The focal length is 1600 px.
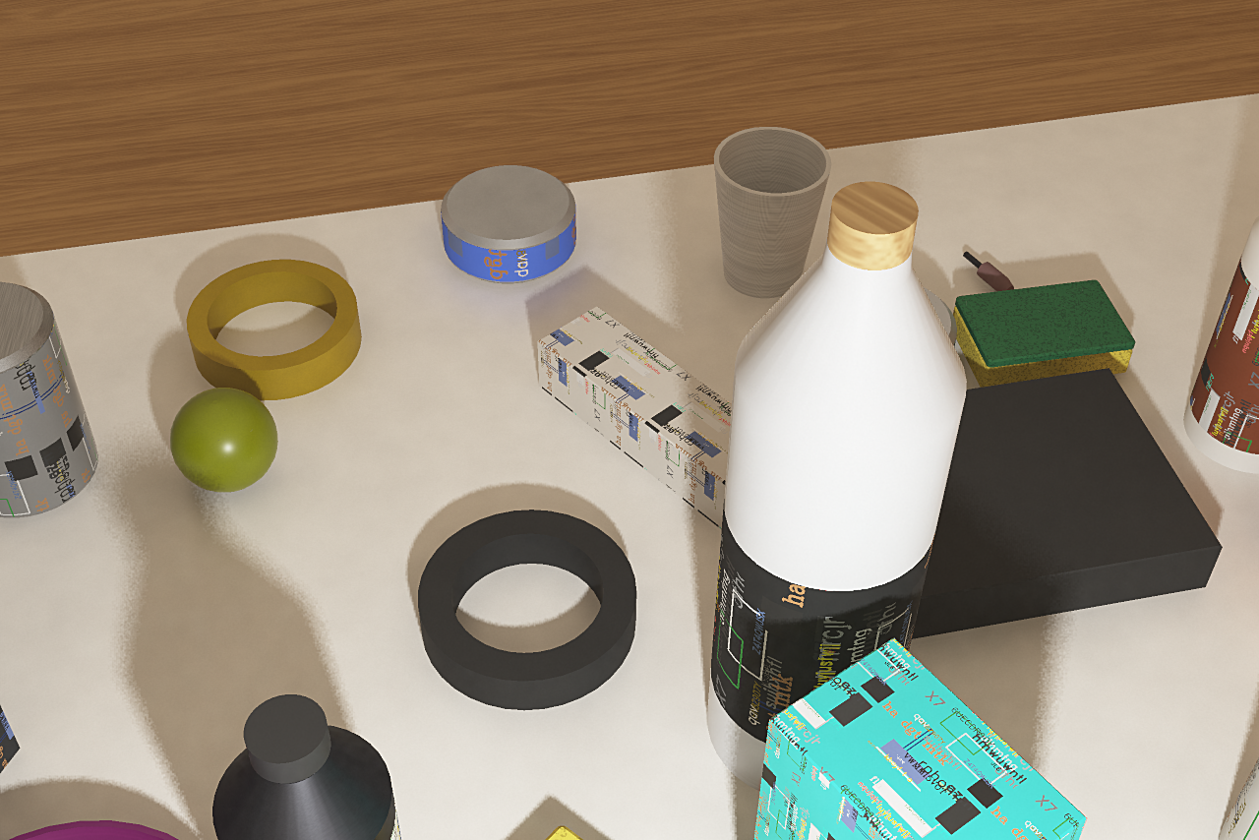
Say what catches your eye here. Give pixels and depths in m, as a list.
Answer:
- box [641, 405]: 0.873 m

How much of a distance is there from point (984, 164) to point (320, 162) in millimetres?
1227

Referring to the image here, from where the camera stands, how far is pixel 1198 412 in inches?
35.32

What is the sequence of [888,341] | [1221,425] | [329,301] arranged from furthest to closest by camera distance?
1. [329,301]
2. [1221,425]
3. [888,341]

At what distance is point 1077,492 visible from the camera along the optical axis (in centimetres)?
83.5

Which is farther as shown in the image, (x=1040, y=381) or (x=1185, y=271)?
(x=1185, y=271)

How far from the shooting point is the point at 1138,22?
239.4 centimetres

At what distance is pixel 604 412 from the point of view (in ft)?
2.926

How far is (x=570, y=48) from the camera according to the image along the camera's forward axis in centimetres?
232.5

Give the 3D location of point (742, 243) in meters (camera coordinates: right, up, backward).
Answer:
(0.068, 0.107, -0.963)

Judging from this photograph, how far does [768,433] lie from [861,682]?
9.8 cm

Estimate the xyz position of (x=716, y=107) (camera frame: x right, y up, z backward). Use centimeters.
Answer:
(12.1, 43.5, -222.2)

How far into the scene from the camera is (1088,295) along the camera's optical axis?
0.960m

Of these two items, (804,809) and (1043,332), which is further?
(1043,332)

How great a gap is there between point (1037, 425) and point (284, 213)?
1.374 metres

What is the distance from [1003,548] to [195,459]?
0.421 m

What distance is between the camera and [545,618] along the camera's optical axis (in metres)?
0.815

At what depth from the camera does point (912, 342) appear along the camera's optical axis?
570 mm
